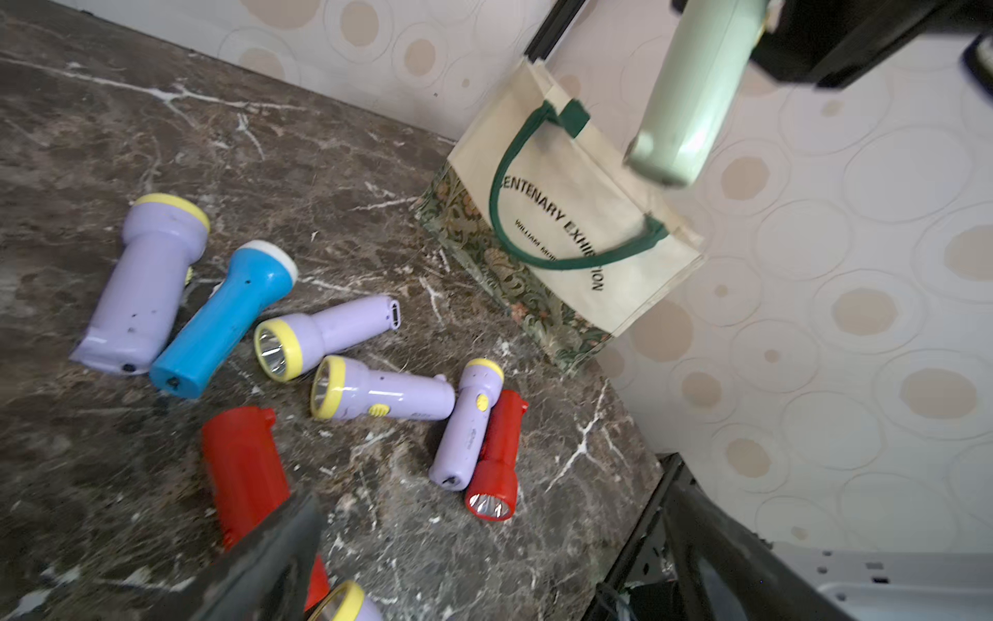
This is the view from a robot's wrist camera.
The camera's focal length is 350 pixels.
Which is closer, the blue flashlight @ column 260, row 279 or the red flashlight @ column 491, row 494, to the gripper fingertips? The red flashlight
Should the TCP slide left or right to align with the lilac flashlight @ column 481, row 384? Left
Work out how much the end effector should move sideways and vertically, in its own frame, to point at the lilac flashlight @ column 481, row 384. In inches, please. Left by 0.4 inches and down by 5.3 inches
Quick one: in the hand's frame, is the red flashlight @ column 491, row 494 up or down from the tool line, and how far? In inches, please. Down by 6.9 inches
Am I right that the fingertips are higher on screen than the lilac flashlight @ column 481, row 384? No
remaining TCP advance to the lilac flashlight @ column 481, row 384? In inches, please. 8.7 inches
